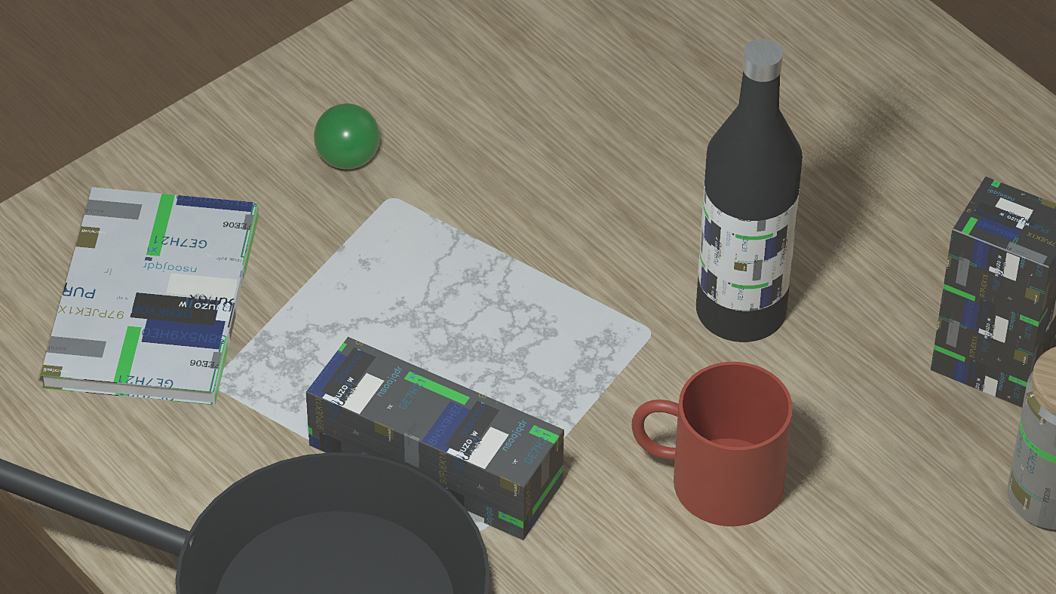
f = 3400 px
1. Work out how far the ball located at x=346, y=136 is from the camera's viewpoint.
2.9 m.
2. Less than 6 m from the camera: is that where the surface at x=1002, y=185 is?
Yes.
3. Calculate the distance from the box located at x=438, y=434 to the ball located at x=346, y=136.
0.4 m.
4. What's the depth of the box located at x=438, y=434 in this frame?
2.7 m.
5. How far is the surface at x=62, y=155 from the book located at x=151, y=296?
1.1 m.
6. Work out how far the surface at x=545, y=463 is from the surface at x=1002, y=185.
0.4 m.
